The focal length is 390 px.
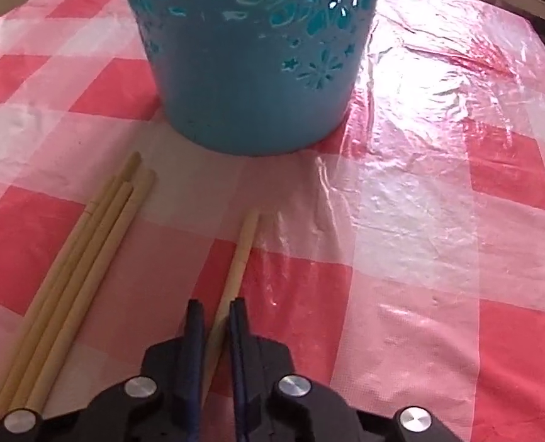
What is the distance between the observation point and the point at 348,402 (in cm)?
11.4

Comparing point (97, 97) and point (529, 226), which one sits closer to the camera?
point (529, 226)

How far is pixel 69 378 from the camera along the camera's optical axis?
0.368ft

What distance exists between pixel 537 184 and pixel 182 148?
0.188 m

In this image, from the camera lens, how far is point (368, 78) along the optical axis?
21.5cm

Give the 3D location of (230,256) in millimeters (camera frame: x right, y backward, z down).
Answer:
(-16, -145, 14)

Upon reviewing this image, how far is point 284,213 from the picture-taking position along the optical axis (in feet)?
0.517

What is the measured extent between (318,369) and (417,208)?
0.083 meters

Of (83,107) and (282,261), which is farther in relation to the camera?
(83,107)

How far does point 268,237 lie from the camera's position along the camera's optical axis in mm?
151

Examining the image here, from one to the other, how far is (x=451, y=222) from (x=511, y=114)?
4.39 inches

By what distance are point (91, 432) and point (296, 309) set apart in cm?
8.6

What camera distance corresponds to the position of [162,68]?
0.149 m

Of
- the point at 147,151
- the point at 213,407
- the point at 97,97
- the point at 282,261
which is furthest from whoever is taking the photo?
the point at 97,97

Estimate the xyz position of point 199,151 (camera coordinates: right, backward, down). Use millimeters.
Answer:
(-33, -176, -33)

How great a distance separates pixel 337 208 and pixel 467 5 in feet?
0.969

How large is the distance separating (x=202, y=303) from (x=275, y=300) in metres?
0.026

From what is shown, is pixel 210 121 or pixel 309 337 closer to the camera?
pixel 309 337

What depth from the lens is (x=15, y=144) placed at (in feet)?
0.578

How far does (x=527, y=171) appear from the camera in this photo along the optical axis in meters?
0.179

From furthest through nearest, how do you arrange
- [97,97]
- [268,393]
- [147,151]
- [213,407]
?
[97,97] > [147,151] > [213,407] > [268,393]

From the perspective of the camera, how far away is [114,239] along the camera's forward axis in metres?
0.145

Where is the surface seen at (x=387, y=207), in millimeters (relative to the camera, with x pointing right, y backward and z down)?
(50, -161, -6)
